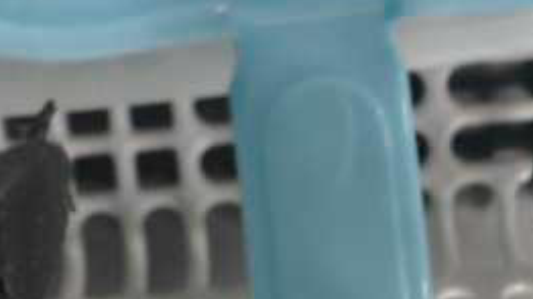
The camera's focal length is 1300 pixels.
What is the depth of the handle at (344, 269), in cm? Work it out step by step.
Physical size ≈ 2.4 cm
Opposite edges: (253, 280), (427, 261)
Size in pixels = √((427 - 253)² + (280 - 261)²) = 175 px
Depth = focal length × physical size / size in pixels = 1300 × 2.4 / 175 = 17.8 cm
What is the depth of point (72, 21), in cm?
17.5
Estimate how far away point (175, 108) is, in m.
0.261
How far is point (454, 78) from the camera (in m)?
0.282
